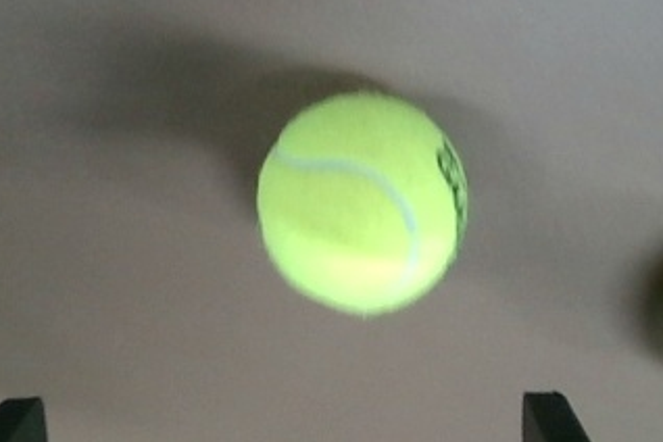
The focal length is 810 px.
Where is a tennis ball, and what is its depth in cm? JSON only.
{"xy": [363, 186], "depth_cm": 23.5}
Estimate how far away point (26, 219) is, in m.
0.305
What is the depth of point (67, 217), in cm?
30.4
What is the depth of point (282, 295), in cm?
31.3
